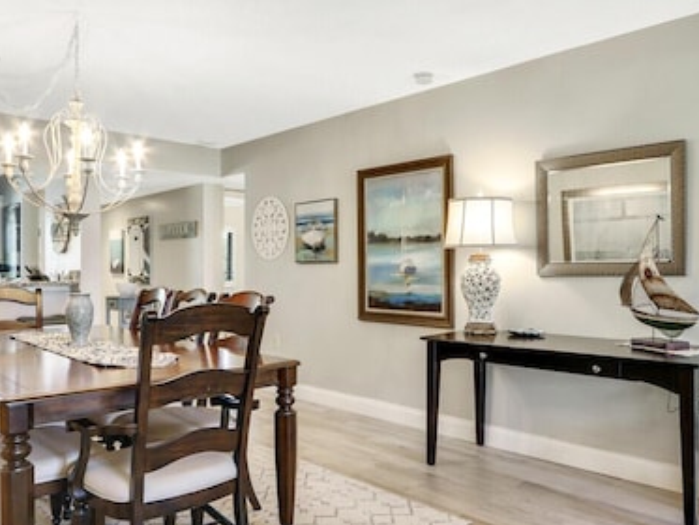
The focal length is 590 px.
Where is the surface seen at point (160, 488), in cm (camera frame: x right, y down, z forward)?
(-60, 71, 192)

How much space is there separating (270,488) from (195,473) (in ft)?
3.84

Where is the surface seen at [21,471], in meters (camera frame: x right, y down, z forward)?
(-0.96, 0.61, 1.79)

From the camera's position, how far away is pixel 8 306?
3706 mm

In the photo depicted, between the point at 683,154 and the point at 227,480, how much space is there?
8.41ft

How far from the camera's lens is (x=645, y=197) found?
3.00 m

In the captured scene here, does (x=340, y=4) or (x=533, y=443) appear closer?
(x=340, y=4)

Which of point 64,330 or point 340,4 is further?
point 64,330

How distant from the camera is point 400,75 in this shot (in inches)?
148

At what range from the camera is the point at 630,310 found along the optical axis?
296 cm

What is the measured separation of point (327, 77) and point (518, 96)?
3.99 feet

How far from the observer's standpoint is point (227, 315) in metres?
1.94

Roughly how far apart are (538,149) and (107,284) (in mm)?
7767

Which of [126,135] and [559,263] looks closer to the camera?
[559,263]

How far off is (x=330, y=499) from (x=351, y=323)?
1899mm

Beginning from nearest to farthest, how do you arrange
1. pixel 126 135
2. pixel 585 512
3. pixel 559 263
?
pixel 585 512 → pixel 559 263 → pixel 126 135

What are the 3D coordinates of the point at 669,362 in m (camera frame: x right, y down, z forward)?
(1.33, 0.42, 2.42)

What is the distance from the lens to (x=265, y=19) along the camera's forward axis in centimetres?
293

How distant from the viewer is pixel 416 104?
165 inches

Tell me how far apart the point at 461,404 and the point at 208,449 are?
225cm

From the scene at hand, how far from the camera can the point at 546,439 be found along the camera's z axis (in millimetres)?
3417

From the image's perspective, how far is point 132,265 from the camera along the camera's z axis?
8837mm

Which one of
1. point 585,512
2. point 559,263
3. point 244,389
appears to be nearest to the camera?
point 244,389
